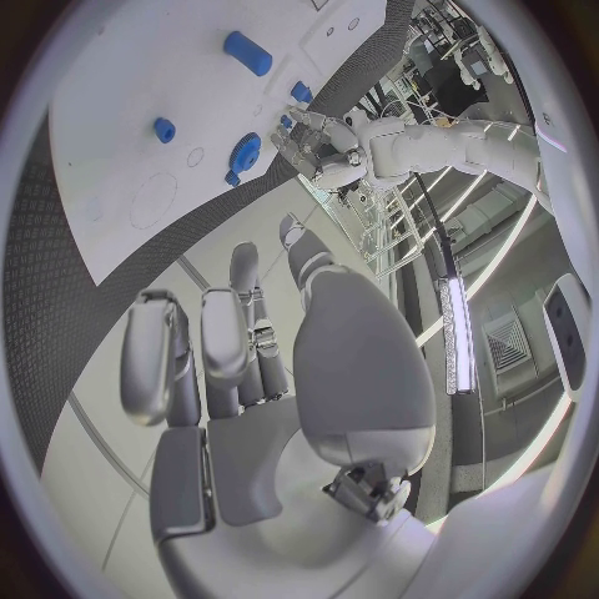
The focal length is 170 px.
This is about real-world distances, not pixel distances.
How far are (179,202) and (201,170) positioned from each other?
47mm

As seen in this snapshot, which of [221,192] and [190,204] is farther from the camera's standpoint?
[221,192]

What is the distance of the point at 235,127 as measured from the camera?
16.7cm

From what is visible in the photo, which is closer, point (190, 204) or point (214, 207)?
point (190, 204)

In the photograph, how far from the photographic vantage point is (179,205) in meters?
0.188

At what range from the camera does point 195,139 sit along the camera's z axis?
0.129 meters

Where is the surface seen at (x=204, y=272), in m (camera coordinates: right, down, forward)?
(-0.616, -0.143, 1.048)

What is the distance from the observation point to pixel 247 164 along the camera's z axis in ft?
0.764

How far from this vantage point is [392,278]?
8.181 ft

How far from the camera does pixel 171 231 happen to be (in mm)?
217

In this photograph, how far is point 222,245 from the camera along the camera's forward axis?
1.081 metres

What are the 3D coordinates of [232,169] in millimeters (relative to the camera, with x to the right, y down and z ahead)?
(-97, -164, 225)

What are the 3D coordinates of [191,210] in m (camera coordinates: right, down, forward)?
(-0.164, -0.113, 0.225)

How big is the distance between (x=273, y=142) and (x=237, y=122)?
0.387ft

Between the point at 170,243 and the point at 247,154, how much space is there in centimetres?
17.7

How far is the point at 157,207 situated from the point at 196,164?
2.51 inches

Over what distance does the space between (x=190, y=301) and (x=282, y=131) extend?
3.260ft

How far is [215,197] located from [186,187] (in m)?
0.098

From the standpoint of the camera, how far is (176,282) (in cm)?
94.3

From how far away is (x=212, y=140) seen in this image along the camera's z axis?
153 millimetres
